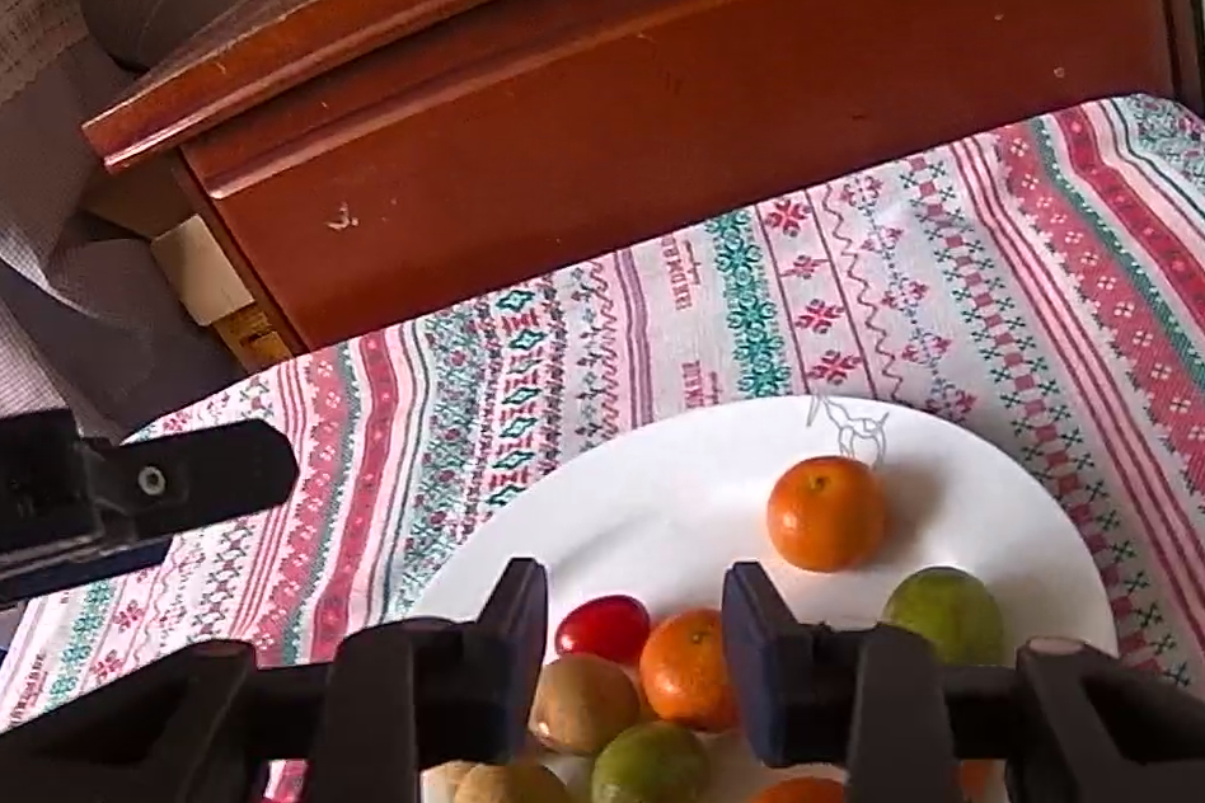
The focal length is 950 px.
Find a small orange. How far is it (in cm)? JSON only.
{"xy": [825, 512], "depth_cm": 23.9}
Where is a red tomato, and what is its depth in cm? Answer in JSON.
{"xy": [613, 627], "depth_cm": 24.6}
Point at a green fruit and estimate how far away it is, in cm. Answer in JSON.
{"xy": [648, 782], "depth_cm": 19.4}
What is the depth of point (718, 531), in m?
0.278
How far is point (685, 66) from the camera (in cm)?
35.8
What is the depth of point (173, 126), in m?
0.370
